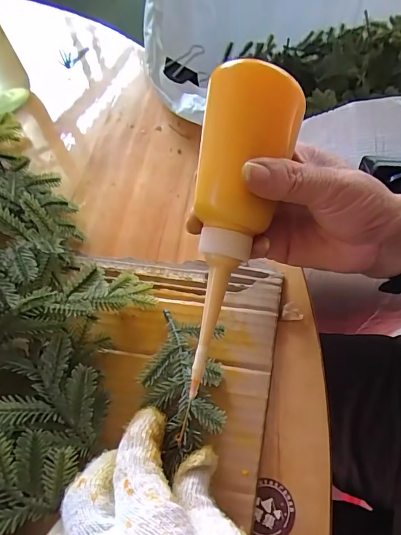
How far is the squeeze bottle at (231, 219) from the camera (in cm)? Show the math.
Endpoints: (246, 58), (193, 397)
True span ≈ 19.2 cm
Apparent span = √((246 − 193)² + (397 − 58)²) = 343 px
Focal length ≈ 390 px
Distance = focal length × true span ÷ apparent span = 390 × 19.2 ÷ 343 = 21.8 cm
